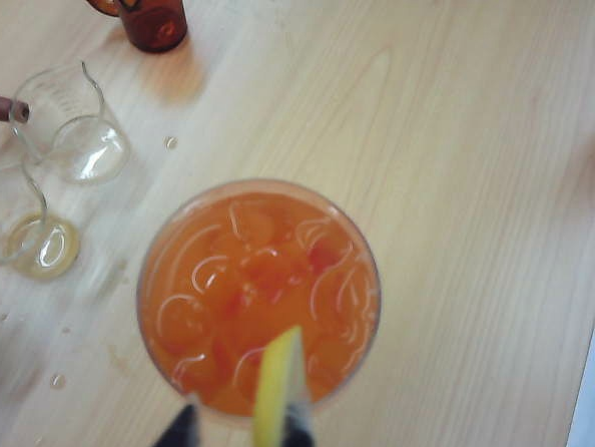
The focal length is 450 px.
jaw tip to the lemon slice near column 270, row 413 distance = 0.4 inches
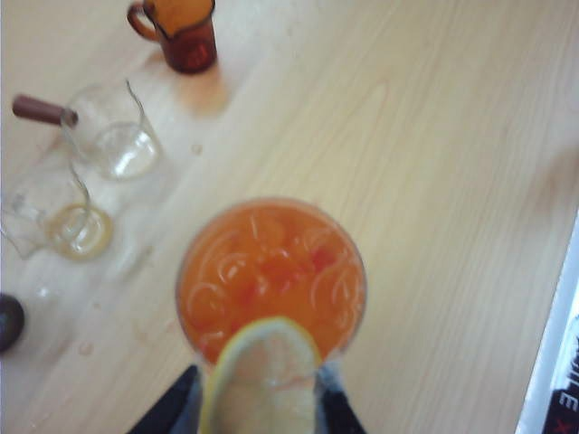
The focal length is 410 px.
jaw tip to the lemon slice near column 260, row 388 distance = 1.0 inches
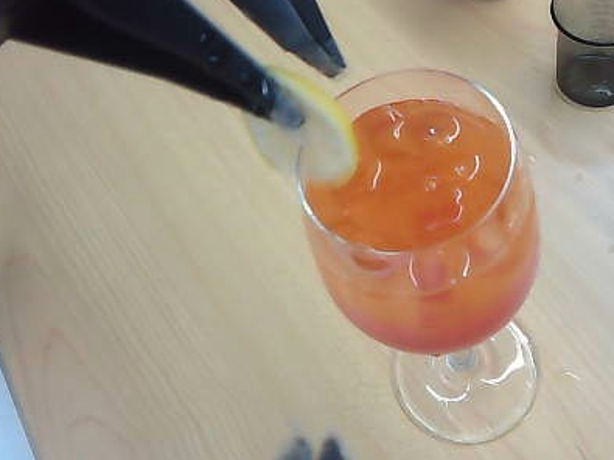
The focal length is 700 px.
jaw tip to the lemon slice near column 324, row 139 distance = 4.8 inches
